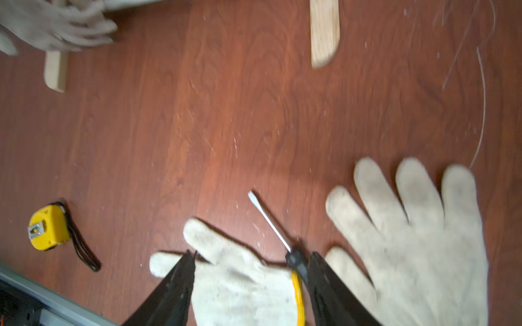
For the tool tip to get to the off-white glove located at x=243, y=292, move it 0 inches left, 5 inches down and 3 inches forward.
The arm's lateral step to align the jaws with the white glove located at x=421, y=250 is 6 inches right.
